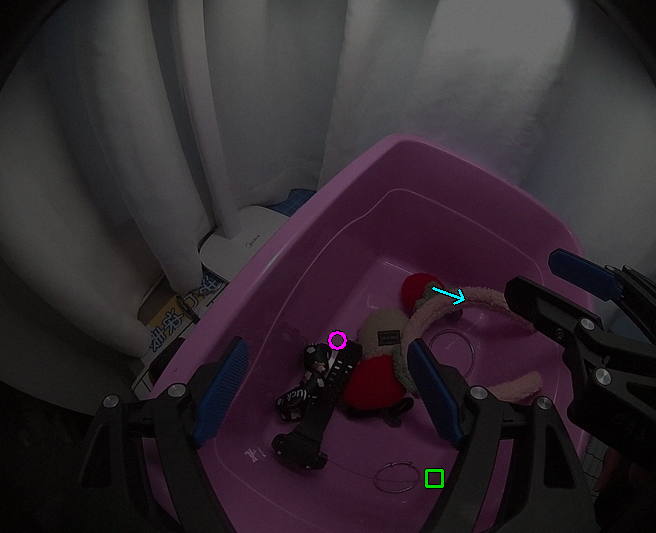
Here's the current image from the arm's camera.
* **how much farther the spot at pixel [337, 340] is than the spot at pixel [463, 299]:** 3.9 centimetres.
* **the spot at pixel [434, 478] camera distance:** 19.5 centimetres.
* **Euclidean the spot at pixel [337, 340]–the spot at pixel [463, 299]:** 15.4 centimetres.
